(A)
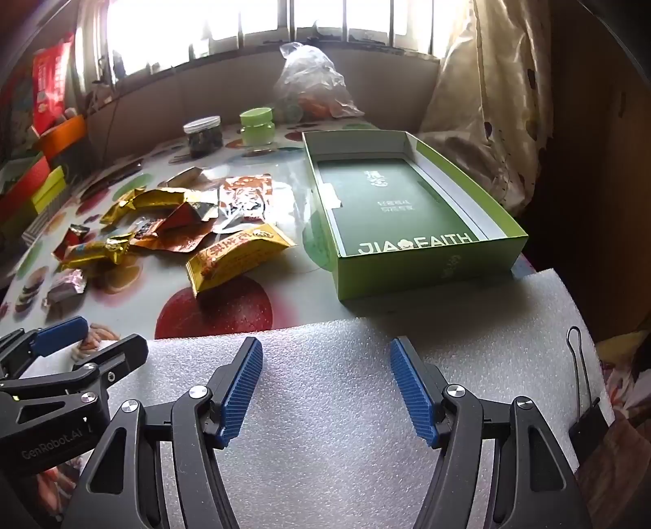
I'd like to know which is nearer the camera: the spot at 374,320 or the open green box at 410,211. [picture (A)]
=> spot at 374,320
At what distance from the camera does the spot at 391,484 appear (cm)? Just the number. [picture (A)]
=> 7.7
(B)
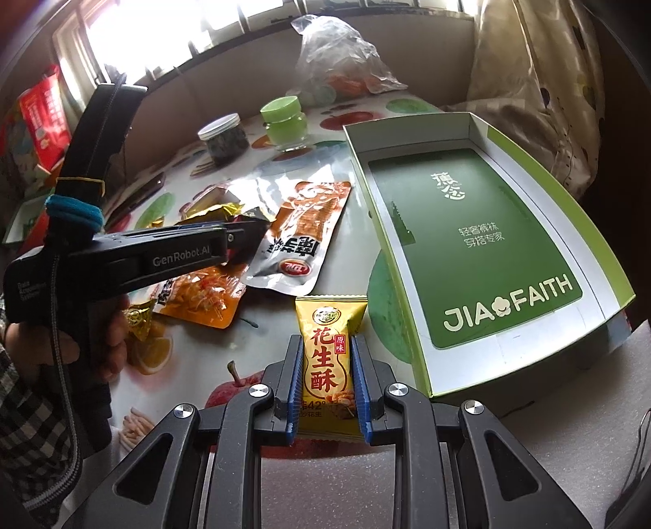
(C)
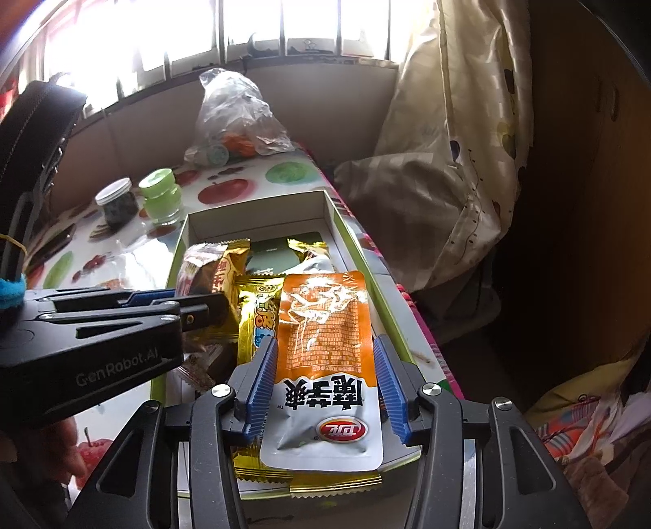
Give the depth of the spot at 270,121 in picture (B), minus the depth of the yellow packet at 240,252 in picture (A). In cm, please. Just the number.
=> 11.3
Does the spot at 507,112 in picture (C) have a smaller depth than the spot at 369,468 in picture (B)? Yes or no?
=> No.
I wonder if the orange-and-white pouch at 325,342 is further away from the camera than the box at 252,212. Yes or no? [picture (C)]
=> No.
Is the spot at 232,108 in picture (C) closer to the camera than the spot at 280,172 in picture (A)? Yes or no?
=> No.
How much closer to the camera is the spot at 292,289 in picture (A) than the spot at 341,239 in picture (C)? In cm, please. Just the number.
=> 5.6
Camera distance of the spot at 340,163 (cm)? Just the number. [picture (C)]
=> 61.5
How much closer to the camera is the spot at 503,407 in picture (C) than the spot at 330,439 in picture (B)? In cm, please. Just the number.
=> 3.5
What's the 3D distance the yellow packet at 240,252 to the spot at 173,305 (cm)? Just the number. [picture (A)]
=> 6.1
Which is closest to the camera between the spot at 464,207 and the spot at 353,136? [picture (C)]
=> spot at 464,207
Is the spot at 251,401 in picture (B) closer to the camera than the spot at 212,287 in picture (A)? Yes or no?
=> Yes.
